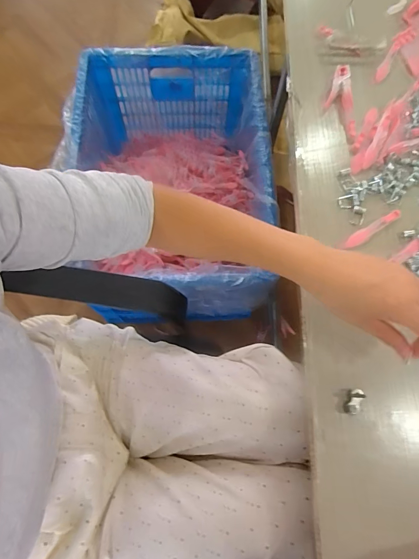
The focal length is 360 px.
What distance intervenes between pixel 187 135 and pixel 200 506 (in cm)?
113.5

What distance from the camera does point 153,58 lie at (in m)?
0.983

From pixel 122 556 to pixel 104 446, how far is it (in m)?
0.117

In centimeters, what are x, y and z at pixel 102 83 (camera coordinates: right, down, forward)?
(-31.3, -57.4, 104.6)

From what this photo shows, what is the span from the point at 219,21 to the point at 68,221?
1.416 metres

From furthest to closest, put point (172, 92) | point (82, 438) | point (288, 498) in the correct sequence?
point (172, 92), point (82, 438), point (288, 498)

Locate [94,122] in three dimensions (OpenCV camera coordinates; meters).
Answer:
(-0.328, -0.449, 1.017)

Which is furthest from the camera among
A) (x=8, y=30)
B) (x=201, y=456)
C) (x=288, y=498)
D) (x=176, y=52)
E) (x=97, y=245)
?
(x=8, y=30)

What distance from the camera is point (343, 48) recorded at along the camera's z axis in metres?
0.499

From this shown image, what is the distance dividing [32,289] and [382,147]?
49.1cm

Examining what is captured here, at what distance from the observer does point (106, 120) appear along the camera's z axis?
108.2cm

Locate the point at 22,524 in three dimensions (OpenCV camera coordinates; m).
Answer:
(-0.138, 0.180, 0.263)

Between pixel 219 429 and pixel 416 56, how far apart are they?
0.575 m

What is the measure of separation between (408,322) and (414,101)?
1.128 ft

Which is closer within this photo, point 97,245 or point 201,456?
point 97,245

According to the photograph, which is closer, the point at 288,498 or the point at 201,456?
the point at 288,498

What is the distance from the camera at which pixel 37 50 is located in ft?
5.316

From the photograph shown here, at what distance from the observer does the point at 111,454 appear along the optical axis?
1.511 ft

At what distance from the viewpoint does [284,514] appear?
1.166ft

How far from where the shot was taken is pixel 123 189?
1.104 feet

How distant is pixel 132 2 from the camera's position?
1573mm

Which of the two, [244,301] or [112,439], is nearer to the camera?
[112,439]

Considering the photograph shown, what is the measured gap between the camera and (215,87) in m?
1.072
